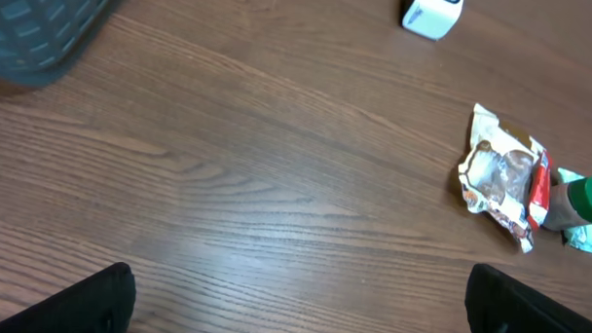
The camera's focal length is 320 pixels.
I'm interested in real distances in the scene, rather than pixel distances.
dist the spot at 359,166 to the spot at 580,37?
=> 29.6 inches
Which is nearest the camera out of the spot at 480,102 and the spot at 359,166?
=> the spot at 359,166
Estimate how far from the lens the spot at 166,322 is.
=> 12.1 inches
